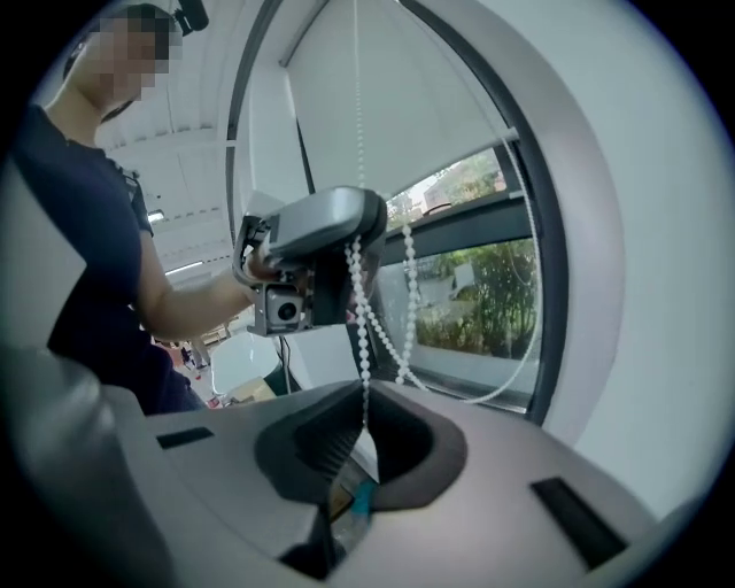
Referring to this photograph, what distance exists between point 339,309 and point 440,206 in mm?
595

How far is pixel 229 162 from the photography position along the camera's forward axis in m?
1.408

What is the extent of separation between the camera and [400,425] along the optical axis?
0.075m

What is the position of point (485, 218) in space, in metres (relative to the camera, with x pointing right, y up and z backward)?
(0.244, 0.163, -0.308)

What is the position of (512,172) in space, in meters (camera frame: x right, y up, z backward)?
(0.267, 0.231, -0.226)

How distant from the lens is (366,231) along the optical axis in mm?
88

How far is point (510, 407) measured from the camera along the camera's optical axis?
427 millimetres

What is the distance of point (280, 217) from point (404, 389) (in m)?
0.134

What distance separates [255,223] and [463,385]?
81.0 centimetres

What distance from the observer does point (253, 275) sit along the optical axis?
150 mm

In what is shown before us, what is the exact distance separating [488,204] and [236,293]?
467 millimetres

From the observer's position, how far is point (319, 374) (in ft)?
2.364

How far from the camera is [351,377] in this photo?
2.695ft

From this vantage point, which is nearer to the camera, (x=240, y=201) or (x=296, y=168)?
(x=296, y=168)

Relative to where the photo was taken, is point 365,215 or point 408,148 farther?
point 408,148

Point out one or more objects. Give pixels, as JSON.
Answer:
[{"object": "bead chain", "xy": [358, 309]}]

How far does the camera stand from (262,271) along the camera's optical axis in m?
0.148

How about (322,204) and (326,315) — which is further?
(326,315)
